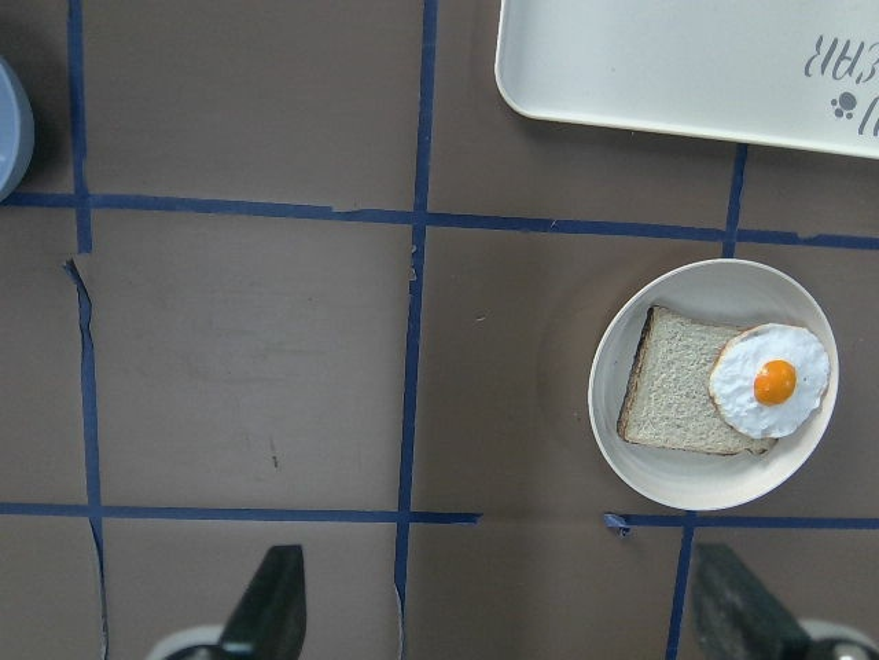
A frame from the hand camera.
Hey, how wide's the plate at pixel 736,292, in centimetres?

19.7

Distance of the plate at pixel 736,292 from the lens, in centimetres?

49.1

